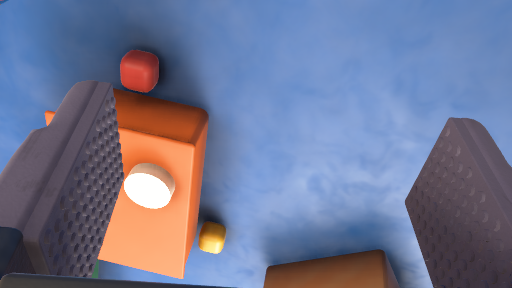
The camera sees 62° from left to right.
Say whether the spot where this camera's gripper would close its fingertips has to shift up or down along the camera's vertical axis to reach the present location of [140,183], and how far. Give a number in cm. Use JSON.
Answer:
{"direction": "down", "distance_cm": 3.1}

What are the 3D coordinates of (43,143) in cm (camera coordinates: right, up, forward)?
(-4.7, 0.0, 9.3)

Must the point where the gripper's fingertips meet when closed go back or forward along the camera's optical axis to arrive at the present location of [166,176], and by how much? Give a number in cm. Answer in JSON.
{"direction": "forward", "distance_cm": 21.8}

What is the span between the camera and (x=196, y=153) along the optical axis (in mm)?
358

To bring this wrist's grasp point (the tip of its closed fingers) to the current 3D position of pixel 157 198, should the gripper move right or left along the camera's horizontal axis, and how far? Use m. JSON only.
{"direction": "left", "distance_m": 0.088}

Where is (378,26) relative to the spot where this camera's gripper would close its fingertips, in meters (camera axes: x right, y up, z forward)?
(0.084, 0.088, 0.179)

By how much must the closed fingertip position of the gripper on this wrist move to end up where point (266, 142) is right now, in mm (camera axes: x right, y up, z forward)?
(4, 3, 261)

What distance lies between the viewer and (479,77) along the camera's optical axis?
322 mm

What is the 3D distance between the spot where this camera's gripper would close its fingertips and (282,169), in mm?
279

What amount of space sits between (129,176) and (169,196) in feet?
0.119

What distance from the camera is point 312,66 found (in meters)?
0.338

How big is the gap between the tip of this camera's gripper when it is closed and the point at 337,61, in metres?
0.220

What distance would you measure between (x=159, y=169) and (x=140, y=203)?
0.127 ft

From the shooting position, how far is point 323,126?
37.1cm

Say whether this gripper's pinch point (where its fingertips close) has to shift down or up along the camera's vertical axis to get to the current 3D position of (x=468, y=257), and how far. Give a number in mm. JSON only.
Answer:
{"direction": "down", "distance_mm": 27}

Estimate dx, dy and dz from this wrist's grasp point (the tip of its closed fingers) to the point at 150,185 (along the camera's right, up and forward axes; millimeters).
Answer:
(-92, -32, 215)

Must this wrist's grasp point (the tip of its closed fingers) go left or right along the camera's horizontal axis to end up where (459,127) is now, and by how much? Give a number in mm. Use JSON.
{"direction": "right", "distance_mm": 51}

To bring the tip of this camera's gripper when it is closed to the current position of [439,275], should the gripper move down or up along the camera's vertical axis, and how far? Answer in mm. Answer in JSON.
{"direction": "down", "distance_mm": 35}

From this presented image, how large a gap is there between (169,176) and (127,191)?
0.039 m

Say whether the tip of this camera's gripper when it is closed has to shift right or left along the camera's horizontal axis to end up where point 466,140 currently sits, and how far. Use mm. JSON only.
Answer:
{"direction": "right", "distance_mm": 51}
